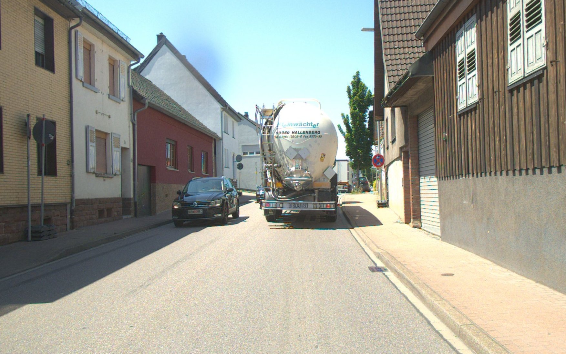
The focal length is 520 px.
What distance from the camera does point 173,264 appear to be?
30.8ft

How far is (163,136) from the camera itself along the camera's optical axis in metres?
25.6

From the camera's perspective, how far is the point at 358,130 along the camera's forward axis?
4443cm

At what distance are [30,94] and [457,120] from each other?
1037 centimetres

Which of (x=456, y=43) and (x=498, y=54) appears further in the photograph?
(x=456, y=43)

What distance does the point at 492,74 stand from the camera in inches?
313

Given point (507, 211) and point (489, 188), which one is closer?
point (507, 211)

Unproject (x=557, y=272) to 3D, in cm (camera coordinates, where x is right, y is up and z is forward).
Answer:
(324, -107, 607)

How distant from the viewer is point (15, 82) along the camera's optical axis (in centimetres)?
1275

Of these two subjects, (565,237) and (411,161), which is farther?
(411,161)

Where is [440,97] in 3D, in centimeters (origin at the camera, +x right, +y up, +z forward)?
(334, 160, 1096)

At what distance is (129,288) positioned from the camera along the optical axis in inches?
289

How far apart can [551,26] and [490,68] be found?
2.02 meters

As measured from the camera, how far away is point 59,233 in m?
14.5

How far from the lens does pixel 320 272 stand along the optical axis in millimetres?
8449

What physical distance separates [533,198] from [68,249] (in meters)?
9.44

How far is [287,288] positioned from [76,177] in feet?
35.8

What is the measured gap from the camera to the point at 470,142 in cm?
899

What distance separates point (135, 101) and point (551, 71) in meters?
18.0

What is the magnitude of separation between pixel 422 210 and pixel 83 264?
9497 mm

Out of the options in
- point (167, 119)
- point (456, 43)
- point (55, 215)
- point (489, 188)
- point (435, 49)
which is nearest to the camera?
point (489, 188)

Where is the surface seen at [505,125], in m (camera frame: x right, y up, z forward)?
(3.24, 0.72, 7.53)

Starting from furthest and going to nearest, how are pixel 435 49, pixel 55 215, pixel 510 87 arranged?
1. pixel 55 215
2. pixel 435 49
3. pixel 510 87
